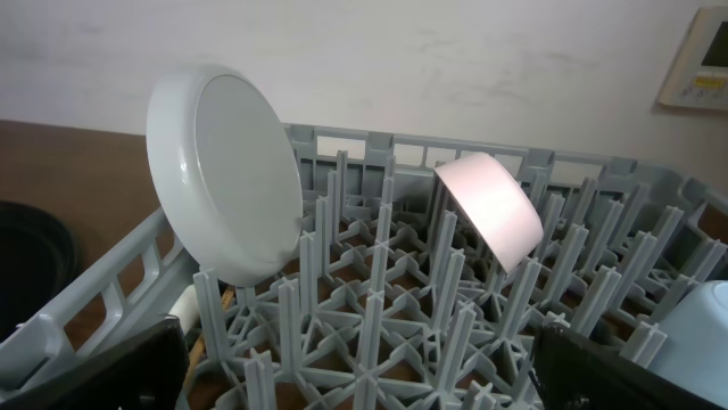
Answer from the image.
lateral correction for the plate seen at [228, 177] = left
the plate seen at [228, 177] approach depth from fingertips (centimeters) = 16.9
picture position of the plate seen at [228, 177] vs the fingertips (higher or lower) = higher
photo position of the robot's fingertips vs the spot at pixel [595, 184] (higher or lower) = lower
